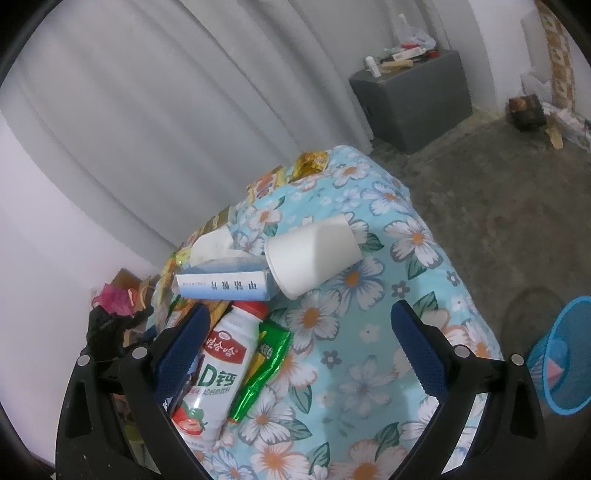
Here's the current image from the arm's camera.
The white drink bottle seen at [218, 355] has a depth from the camera of 195 mm.
Seen from the camera, the grey cabinet seen at [414, 100] lies at a depth of 744 mm.
How much farther the spot at [364, 63] is than the blue-and-white box seen at [225, 284] from the camera: 639 mm.
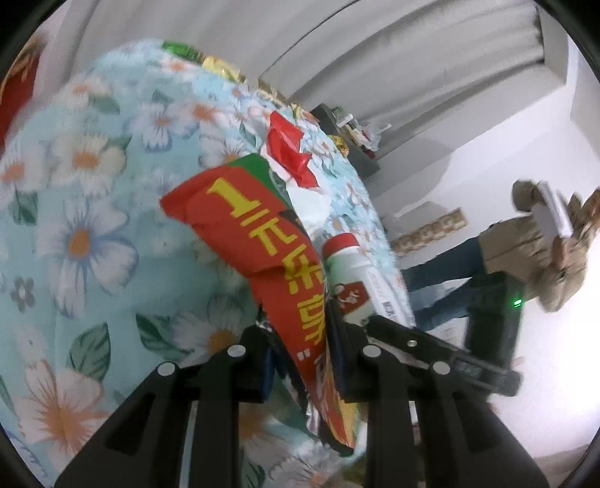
The spot at [176, 74] has a depth from the camera of 188 mm.
Seen from the camera, the spot at [368, 227] lies at a depth of 403 mm.
